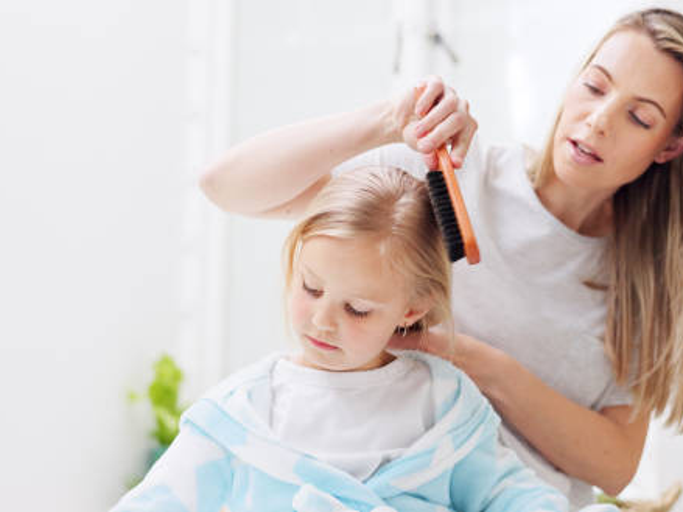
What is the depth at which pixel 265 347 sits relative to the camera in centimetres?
202

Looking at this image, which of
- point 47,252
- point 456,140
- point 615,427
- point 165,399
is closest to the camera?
point 456,140

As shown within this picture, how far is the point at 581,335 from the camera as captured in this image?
42.9 inches

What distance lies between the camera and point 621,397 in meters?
1.12

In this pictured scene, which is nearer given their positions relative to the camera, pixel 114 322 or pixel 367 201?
pixel 367 201

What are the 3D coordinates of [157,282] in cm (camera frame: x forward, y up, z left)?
(178, -6, 39)

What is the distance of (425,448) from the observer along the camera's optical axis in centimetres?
81

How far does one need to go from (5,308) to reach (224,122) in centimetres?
83

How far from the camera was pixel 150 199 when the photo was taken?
1.73 meters

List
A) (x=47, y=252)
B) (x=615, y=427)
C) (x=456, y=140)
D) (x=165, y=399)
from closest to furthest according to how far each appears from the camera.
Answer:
(x=456, y=140) < (x=615, y=427) < (x=47, y=252) < (x=165, y=399)

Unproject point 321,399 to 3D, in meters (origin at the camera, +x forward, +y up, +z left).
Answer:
(0.84, -0.15, 0.02)

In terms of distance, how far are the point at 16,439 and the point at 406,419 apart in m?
0.75

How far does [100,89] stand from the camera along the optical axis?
1.54 metres

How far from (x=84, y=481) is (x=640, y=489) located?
1.07m

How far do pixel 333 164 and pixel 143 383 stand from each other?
1002 mm

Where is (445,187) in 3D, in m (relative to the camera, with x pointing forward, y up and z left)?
(0.77, 0.07, -0.10)

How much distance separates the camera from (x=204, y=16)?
1948 mm

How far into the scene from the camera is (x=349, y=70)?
201cm

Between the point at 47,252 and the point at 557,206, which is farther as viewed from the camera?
the point at 47,252

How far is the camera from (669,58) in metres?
1.02

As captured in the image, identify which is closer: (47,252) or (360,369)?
(360,369)

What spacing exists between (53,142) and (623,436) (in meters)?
1.01

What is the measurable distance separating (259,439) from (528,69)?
54.2 inches
